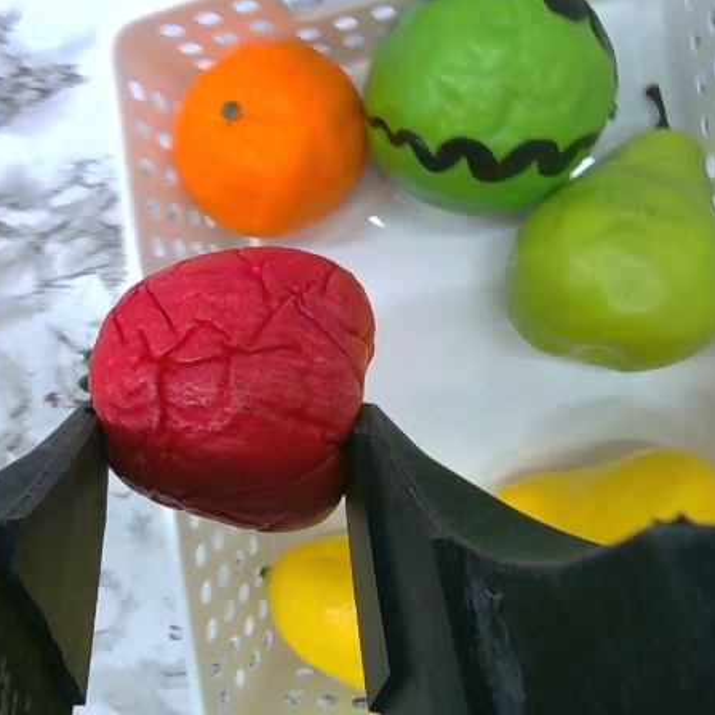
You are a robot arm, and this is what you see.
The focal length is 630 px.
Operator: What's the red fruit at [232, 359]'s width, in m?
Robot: About 0.056 m, judging by the image.
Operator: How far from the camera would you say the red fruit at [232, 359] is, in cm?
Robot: Maybe 12.0 cm.
